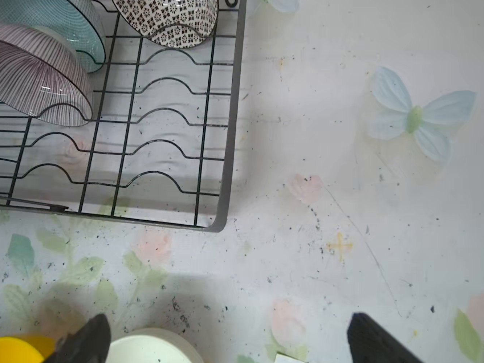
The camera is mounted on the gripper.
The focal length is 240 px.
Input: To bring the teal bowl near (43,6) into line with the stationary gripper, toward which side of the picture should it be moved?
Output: right
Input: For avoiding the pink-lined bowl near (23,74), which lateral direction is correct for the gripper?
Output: right
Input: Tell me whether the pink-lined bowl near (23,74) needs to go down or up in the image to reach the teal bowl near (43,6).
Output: up
